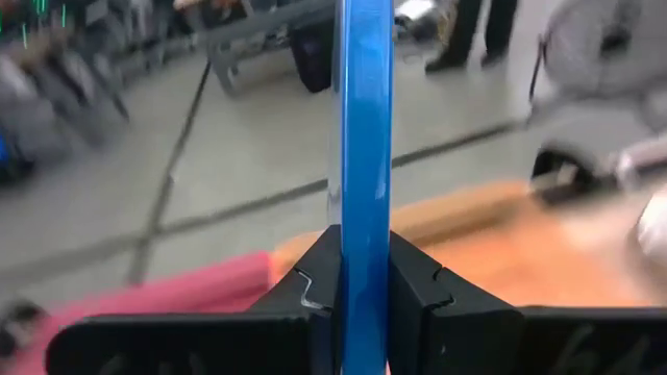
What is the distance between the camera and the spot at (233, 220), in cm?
Maybe 178.4 centimeters.
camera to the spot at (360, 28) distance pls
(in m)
0.078 meters.
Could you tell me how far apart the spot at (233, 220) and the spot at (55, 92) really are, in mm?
Just about 2050 millimeters.
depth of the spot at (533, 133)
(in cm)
About 177.3 centimeters from the camera.
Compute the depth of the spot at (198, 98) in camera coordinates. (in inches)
Roughly 120.0 inches from the viewpoint.
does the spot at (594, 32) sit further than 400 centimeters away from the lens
No.
